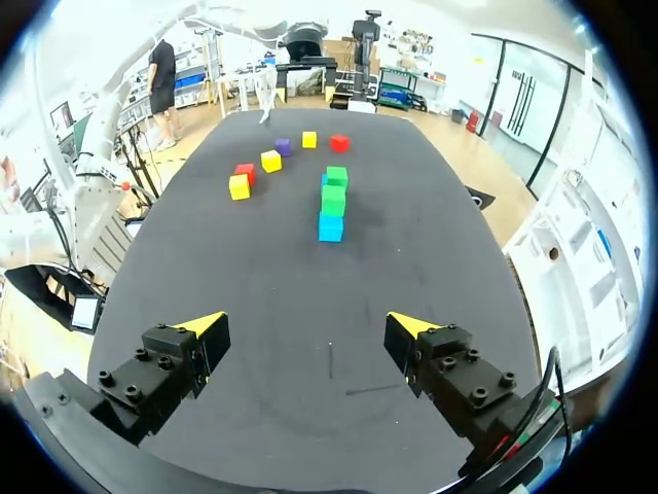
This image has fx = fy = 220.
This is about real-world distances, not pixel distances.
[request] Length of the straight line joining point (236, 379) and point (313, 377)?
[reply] Approximately 80 millimetres
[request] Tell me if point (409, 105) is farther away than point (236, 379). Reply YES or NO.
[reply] YES
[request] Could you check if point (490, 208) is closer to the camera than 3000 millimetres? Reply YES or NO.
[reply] YES
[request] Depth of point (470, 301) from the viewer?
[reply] Approximately 243 millimetres
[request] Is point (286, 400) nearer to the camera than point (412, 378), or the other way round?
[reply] Point (412, 378)
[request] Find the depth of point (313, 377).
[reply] Approximately 190 millimetres
